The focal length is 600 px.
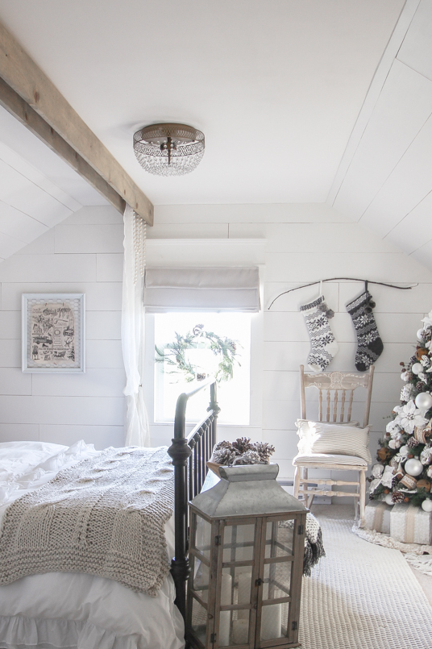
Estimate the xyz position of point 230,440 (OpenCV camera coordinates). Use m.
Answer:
(0.11, 0.90, 4.62)

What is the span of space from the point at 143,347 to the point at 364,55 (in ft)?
9.14

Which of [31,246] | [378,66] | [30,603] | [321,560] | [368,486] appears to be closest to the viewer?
[30,603]

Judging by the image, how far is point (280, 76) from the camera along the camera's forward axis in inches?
104

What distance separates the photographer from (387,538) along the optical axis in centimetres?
369

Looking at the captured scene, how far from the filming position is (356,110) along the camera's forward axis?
2.99 m

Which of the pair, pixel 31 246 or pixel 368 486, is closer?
pixel 368 486

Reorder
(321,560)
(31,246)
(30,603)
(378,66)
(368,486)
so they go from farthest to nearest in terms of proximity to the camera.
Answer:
(31,246) > (368,486) > (321,560) > (378,66) > (30,603)

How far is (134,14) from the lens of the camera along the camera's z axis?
2.15m

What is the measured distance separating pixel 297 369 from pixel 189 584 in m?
2.63

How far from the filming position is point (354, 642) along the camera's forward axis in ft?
7.81

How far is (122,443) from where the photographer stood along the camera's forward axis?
15.3ft

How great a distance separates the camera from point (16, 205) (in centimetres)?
416

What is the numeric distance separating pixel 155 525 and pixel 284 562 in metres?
0.51

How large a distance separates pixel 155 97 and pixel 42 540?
200 cm

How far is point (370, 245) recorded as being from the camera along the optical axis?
4660 mm

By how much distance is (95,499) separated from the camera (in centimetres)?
235

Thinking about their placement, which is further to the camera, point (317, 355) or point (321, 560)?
point (317, 355)

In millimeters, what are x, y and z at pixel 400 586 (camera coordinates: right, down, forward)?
(921, 1310, 2988)

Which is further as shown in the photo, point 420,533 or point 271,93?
point 420,533

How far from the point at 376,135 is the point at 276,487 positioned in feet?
5.95

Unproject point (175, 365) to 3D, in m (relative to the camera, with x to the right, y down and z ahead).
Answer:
(-0.33, 0.33, 4.84)

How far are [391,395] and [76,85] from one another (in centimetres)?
311
